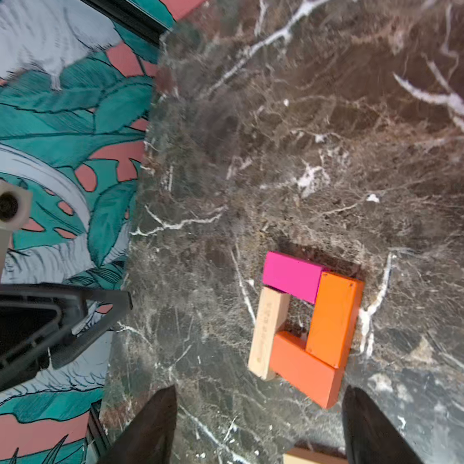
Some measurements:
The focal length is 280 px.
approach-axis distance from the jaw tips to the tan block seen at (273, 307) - 5.4 inches
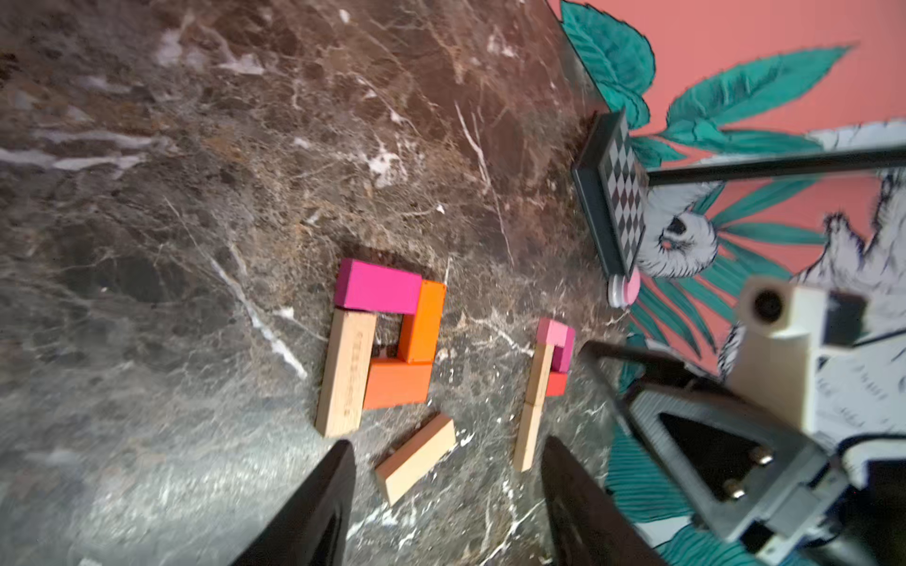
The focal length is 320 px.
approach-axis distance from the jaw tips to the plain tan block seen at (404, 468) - 3.8 inches
